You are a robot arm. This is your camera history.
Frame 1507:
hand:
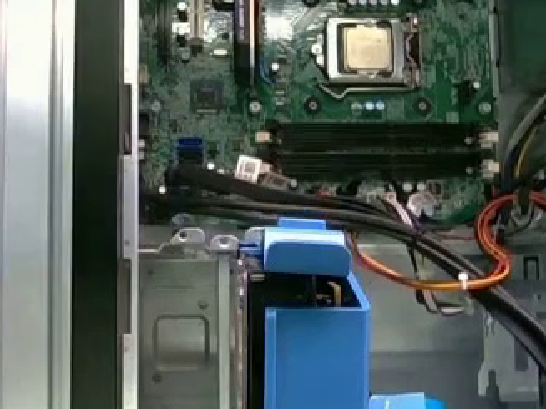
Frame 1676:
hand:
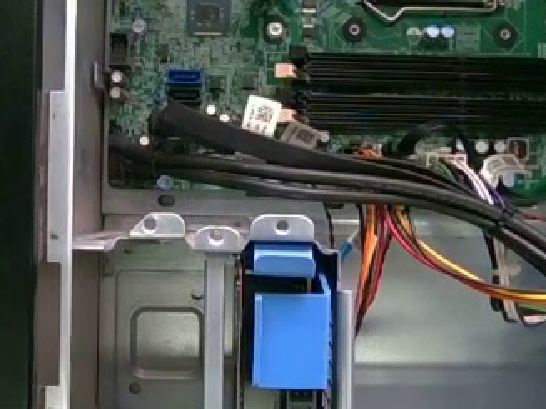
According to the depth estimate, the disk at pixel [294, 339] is 18.1 cm from the camera.
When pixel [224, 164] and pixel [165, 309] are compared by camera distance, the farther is pixel [165, 309].
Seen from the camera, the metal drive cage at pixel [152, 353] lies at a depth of 33.1 cm.
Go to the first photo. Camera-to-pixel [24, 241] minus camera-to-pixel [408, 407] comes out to 16.8 cm.
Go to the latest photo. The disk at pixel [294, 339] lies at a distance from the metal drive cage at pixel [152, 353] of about 16.8 cm.
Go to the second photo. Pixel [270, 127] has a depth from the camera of 25.3 cm.
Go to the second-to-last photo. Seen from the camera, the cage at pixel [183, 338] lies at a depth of 43.8 cm.
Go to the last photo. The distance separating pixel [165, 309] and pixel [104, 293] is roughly 3.2 cm.
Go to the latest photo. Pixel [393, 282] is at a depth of 34.0 cm.
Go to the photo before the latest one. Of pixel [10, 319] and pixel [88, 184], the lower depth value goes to pixel [88, 184].
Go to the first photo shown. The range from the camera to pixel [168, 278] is 44.0 cm.
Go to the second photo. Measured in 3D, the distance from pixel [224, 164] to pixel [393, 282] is 13.0 cm.
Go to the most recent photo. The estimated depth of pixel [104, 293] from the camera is 33.0 cm.
